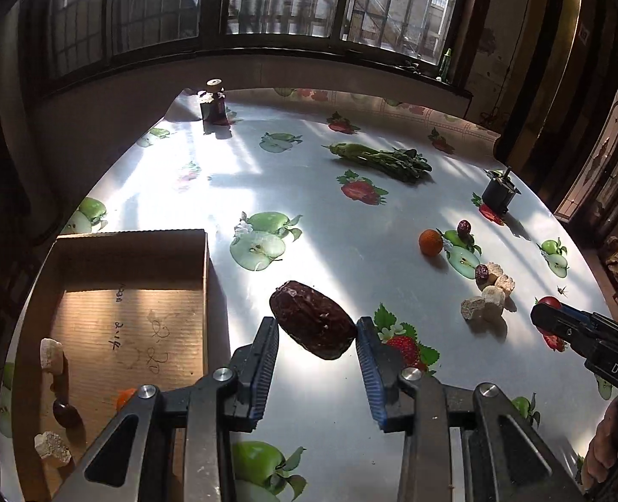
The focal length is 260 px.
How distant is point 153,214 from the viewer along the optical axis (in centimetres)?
30.2

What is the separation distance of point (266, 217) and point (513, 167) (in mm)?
1442

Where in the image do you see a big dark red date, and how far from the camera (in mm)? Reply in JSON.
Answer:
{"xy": [313, 320], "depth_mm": 114}

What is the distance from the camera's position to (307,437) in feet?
0.534

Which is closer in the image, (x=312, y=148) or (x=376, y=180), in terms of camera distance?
(x=376, y=180)

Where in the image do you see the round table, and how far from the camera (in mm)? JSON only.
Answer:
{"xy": [353, 437], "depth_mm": 165}

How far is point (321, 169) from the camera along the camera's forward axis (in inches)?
16.09

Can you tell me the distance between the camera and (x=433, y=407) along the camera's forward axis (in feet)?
0.193

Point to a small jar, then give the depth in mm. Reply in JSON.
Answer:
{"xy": [213, 102], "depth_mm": 481}

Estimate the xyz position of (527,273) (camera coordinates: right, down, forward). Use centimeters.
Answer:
(34.7, 3.4, 31.1)

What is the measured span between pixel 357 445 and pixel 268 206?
28.3 cm

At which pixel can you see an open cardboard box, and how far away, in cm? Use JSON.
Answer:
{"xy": [127, 241], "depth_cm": 22.6}

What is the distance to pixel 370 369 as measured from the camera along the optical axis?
0.285 ft

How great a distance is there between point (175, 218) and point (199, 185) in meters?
0.073

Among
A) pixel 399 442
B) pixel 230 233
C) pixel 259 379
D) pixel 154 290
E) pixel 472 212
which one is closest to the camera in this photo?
pixel 259 379

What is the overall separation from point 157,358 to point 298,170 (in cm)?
32.5

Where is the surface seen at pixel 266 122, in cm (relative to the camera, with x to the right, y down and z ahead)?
(-9.6, -28.3, 52.6)

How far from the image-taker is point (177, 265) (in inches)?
9.72

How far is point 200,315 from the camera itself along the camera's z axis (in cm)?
21.8

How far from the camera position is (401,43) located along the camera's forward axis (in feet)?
3.192

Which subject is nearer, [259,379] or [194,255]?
[259,379]
